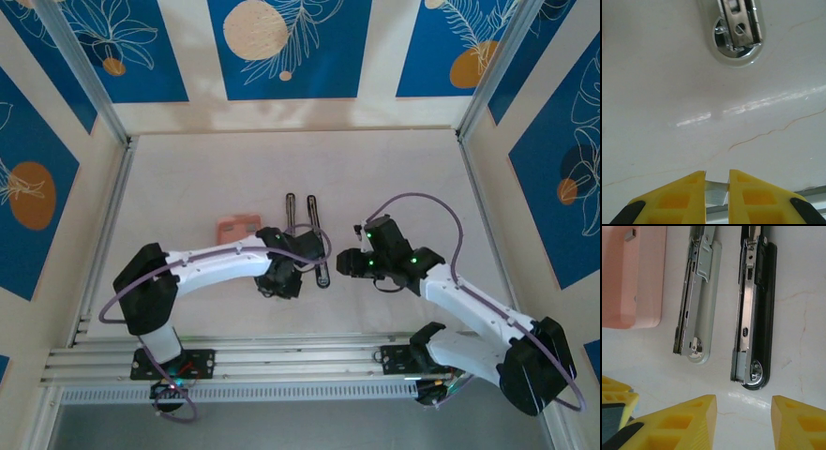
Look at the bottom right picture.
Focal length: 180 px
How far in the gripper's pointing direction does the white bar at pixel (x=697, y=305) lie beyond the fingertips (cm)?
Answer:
14 cm.
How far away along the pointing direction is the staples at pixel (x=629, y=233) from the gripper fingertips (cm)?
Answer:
29 cm.
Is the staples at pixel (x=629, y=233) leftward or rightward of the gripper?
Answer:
Left.
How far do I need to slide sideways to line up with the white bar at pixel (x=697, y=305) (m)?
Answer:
0.05 m to the left.
